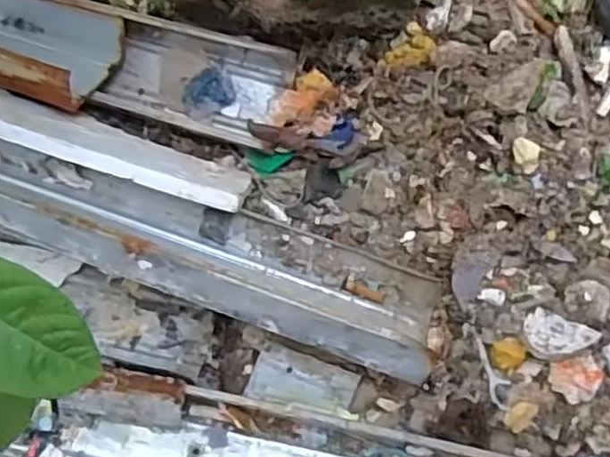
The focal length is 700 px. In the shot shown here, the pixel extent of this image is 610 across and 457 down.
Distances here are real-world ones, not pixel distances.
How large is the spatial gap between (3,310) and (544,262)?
441mm

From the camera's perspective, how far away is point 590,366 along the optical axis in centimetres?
51.1

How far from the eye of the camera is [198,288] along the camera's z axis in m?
0.467

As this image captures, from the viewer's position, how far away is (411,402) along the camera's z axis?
0.516m

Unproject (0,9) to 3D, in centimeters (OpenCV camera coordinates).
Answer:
(-24.9, -17.9, 57.6)

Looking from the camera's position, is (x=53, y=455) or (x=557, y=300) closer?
(x=53, y=455)

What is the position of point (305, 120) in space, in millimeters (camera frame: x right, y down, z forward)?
(0, -85, 557)

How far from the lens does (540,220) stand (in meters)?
0.540

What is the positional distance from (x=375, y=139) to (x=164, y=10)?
0.206m

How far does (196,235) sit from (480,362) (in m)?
0.233

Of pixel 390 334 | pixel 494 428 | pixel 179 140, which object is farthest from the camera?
pixel 179 140

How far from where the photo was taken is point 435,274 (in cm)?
54.0

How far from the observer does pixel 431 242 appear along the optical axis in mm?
542

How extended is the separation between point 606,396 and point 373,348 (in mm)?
193

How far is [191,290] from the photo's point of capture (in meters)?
0.470

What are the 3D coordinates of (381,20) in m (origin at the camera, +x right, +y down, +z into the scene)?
(0.061, -0.165, 0.562)

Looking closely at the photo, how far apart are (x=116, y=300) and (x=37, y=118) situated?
0.475 ft

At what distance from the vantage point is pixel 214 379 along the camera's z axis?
51.1 cm

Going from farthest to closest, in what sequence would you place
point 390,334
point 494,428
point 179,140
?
point 179,140, point 494,428, point 390,334

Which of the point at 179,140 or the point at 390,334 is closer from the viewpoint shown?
the point at 390,334

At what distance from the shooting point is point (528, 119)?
22.39 inches

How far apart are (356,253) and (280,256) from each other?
5.7cm
